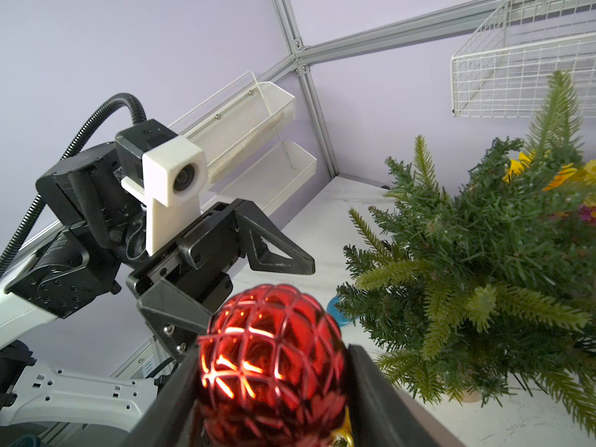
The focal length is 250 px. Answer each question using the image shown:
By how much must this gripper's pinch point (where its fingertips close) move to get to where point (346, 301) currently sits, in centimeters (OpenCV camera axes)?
(6.7, 4.0, 22.0)

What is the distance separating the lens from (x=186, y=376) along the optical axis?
7.2 centimetres

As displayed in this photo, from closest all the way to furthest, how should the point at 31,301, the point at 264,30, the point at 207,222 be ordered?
the point at 207,222 → the point at 31,301 → the point at 264,30

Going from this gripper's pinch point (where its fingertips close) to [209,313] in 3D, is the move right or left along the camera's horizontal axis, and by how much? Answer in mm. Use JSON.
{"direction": "left", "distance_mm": 48}

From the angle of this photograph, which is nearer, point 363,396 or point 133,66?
point 363,396

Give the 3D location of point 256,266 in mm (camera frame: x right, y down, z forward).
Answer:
(-40, 38, 233)

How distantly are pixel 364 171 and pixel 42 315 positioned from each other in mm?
846

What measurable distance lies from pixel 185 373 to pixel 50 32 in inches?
26.03

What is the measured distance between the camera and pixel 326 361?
7.9 centimetres

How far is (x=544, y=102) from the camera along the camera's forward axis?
24.0cm

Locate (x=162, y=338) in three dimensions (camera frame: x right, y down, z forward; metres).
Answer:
(-0.104, 0.081, 0.183)

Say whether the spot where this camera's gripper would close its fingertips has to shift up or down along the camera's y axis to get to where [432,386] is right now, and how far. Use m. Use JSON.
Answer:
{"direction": "down", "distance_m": 0.095}

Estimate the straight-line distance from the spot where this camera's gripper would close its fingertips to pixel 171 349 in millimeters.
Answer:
135

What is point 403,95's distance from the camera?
2.016 ft

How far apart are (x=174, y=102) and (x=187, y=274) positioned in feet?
1.77

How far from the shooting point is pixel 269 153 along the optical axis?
2.485ft

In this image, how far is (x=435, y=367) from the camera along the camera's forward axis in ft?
0.85

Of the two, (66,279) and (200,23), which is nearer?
(66,279)

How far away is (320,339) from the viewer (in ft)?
0.27

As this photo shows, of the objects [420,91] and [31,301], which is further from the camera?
[420,91]

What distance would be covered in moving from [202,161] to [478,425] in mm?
505

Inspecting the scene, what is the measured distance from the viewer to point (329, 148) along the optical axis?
0.92 m

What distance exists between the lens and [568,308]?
0.16 meters

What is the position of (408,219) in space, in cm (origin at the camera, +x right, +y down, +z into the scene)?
(10.3, -0.3, 24.9)

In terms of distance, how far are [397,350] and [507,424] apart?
0.24 metres

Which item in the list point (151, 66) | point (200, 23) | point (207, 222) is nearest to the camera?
point (207, 222)

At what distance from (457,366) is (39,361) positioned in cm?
54.7
